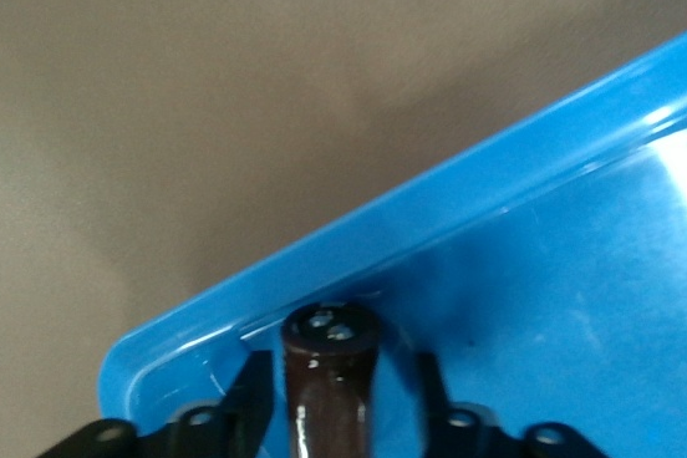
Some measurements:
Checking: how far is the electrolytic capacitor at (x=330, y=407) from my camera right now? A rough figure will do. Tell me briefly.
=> Measured from the camera, the electrolytic capacitor at (x=330, y=407) is 13 cm away.
